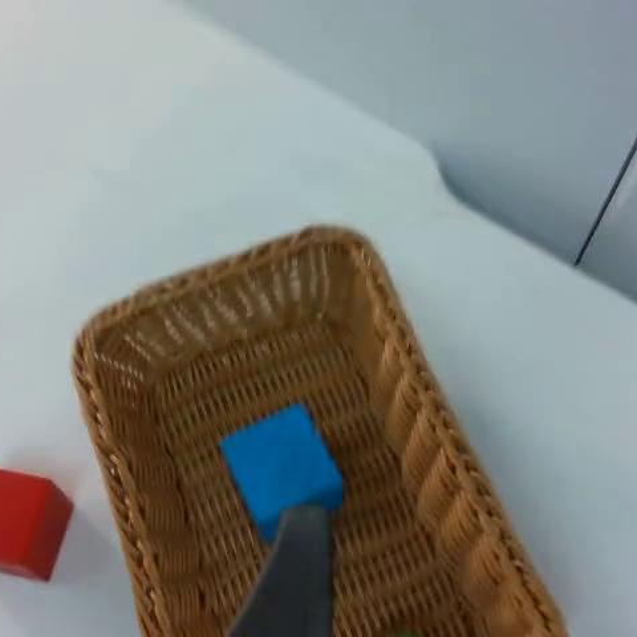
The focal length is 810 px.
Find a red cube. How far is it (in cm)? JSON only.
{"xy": [8, 518], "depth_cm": 43.6}
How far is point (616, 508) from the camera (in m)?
0.470
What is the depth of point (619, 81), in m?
0.461
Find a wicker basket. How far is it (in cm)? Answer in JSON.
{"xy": [288, 321], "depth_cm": 51.7}
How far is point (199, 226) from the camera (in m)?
0.577
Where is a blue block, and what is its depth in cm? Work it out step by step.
Pixel: (283, 467)
Edge pixels: (241, 492), (327, 451)
Apparent size = sqrt((327 - 241)^2 + (492 - 451)^2) = 95 px
True size: about 4.9 cm
Depth = focal length * true size / apparent size = 810 * 4.9 / 95 = 41.8 cm
